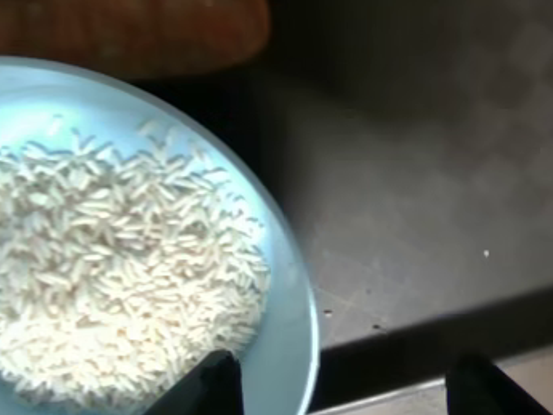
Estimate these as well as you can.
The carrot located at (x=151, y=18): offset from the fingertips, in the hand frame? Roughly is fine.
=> I'd say 2 inches to the left, 2 inches up and 2 inches forward.
